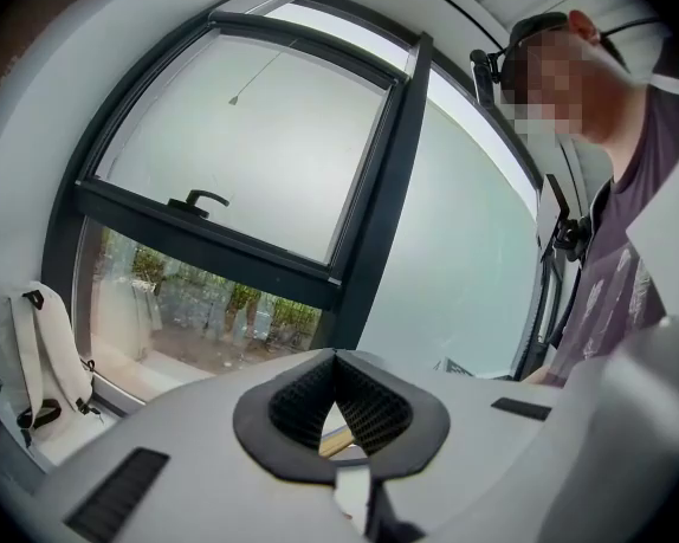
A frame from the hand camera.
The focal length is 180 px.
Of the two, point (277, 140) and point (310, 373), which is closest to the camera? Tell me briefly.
Point (310, 373) is nearer.
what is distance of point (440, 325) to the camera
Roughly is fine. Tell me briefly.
About 64 cm from the camera.
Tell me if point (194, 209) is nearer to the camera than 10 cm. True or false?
False
